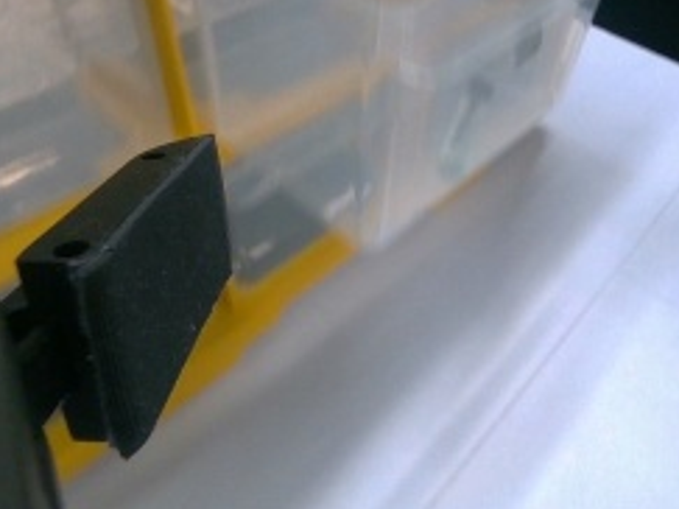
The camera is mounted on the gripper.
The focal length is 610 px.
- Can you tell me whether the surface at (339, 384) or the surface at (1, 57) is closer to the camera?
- the surface at (1, 57)
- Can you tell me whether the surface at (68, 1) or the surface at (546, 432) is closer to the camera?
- the surface at (68, 1)
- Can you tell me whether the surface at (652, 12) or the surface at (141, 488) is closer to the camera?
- the surface at (141, 488)
